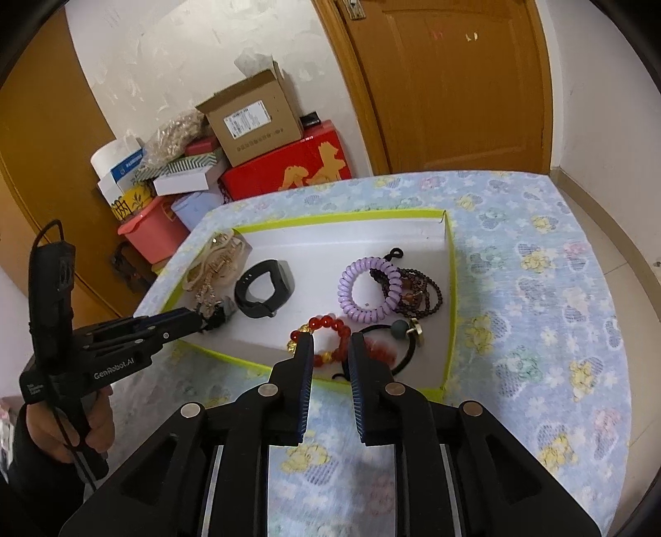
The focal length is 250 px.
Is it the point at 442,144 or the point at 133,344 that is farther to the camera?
the point at 442,144

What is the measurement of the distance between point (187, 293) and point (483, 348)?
0.302m

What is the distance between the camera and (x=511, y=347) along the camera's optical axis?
0.135m

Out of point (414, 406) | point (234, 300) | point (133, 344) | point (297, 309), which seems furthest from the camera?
point (234, 300)

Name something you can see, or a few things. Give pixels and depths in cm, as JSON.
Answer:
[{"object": "worktop", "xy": [537, 264], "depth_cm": 16.3}]

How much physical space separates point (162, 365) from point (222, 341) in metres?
0.093

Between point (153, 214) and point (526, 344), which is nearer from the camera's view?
point (526, 344)

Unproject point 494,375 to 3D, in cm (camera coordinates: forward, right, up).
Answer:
(12.9, 10.6, -6.3)

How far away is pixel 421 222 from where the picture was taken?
211 mm

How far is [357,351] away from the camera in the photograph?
10.2cm

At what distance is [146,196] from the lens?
67.8 centimetres

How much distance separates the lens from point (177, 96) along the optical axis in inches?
24.93

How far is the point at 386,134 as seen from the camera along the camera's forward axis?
78.2 centimetres

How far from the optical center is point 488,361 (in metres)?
0.136

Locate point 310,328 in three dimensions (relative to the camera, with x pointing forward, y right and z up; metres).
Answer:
(0.193, -0.014, -0.040)

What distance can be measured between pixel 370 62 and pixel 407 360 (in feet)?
2.826

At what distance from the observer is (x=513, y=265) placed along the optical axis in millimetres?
173

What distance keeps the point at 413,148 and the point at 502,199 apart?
721mm
